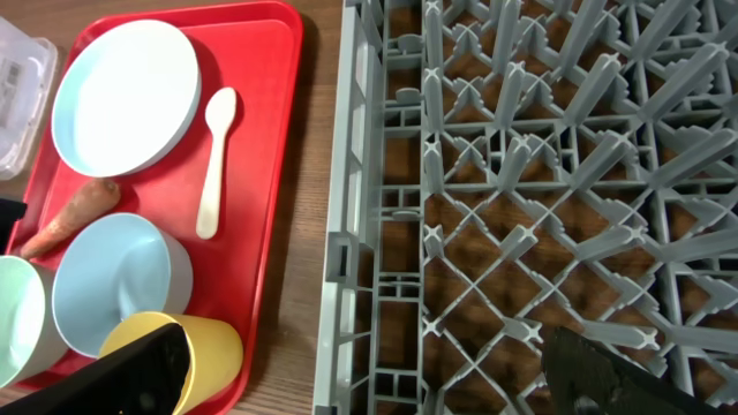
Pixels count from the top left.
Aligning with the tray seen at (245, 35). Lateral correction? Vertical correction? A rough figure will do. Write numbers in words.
left by thirteen centimetres, up by seven centimetres

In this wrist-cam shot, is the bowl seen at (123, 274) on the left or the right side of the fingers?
left

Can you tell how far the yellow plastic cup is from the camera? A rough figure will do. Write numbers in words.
twenty-eight centimetres

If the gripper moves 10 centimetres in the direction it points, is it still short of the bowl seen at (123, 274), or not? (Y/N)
Y

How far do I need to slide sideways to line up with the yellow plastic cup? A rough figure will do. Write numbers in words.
left by eleven centimetres

